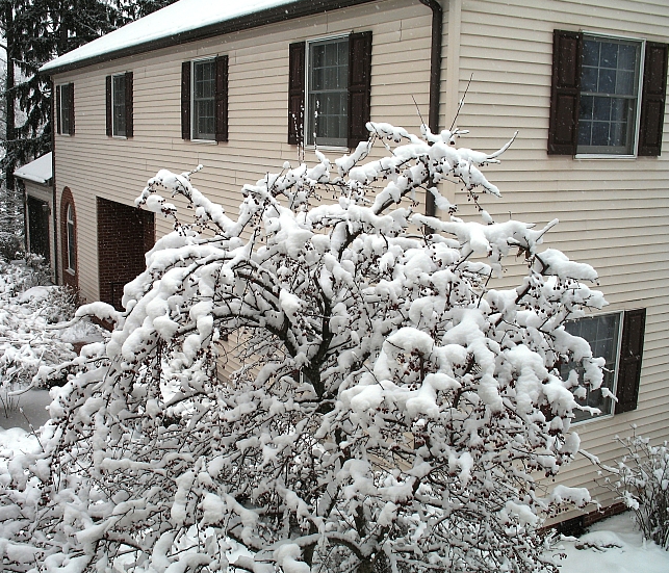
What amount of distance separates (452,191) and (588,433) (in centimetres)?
387

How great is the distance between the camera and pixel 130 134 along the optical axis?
48.2 ft

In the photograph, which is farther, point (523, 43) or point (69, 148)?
point (69, 148)

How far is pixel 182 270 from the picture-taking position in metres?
3.77

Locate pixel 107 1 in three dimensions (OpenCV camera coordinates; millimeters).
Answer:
(-9249, -11625, 28528)

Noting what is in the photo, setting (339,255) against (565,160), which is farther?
(565,160)

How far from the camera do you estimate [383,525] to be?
12.6 feet

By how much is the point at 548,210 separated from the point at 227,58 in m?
5.71

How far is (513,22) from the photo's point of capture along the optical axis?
7044 mm

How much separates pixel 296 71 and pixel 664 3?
14.7ft

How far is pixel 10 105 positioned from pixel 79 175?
13.8m

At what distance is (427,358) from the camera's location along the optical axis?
3.20 meters

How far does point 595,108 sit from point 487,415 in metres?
5.86

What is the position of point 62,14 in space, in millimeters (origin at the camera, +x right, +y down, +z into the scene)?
(-10504, -10544, 27062)

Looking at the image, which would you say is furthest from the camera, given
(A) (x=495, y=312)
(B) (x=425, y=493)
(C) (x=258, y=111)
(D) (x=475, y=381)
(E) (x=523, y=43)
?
(C) (x=258, y=111)

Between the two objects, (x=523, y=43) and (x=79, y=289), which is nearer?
(x=523, y=43)

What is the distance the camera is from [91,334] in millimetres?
15991

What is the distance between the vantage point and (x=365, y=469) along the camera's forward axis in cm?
381

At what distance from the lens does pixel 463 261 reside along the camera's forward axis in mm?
3792

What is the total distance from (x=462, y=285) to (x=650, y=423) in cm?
686

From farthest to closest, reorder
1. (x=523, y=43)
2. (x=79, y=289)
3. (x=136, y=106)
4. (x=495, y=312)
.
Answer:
1. (x=79, y=289)
2. (x=136, y=106)
3. (x=523, y=43)
4. (x=495, y=312)

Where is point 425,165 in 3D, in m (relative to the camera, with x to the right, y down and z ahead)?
(0.57, -0.76, 4.41)

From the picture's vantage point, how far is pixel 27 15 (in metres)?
26.6
